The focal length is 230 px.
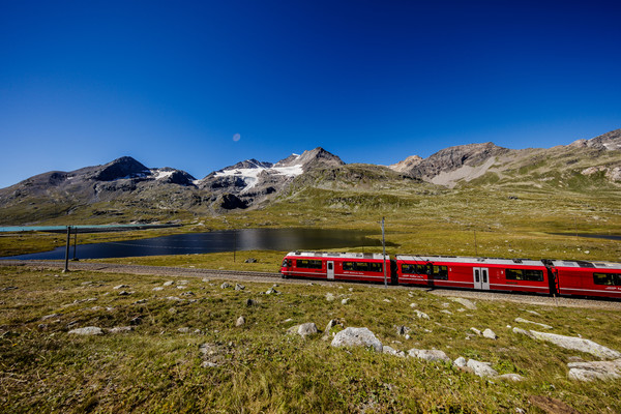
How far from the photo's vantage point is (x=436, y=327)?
51.2 ft

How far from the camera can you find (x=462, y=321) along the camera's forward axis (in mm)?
17562

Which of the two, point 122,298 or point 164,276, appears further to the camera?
point 164,276

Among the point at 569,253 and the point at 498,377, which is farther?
the point at 569,253

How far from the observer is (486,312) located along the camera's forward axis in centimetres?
2053

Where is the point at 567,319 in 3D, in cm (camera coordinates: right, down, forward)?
(2234, 975, 1966)

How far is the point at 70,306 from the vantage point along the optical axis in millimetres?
15172

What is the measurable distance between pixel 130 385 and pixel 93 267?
2193 inches

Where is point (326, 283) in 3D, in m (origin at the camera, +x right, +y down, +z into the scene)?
(2.50, 11.86, 35.28)

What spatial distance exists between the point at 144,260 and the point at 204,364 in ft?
220

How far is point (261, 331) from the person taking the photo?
13156 mm

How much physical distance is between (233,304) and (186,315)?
338 cm

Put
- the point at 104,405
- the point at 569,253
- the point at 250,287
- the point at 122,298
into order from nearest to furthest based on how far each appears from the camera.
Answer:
the point at 104,405 < the point at 122,298 < the point at 250,287 < the point at 569,253

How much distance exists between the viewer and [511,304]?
2378 centimetres

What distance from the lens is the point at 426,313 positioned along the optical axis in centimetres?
1883

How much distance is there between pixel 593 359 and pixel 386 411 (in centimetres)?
1454

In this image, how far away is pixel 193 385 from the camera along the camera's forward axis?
620cm

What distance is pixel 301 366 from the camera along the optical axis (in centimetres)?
741

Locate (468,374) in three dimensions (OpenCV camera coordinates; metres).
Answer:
(5.29, 5.60, 7.58)

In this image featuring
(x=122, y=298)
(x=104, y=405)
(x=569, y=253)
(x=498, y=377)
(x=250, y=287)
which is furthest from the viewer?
(x=569, y=253)

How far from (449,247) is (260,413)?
259 ft

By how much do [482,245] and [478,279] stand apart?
168ft

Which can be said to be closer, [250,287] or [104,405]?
[104,405]
